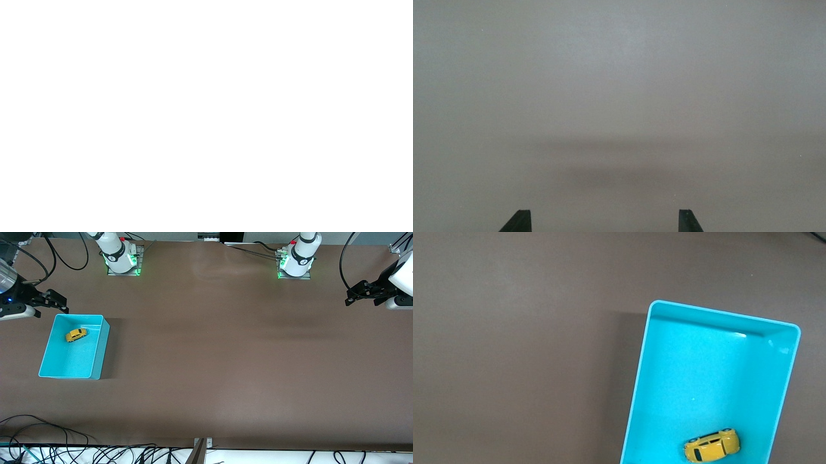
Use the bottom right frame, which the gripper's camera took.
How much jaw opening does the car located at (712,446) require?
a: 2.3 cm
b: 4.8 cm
b
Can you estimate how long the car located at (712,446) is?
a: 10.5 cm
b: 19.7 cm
a
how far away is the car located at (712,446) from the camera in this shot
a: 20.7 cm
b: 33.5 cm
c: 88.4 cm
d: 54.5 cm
d
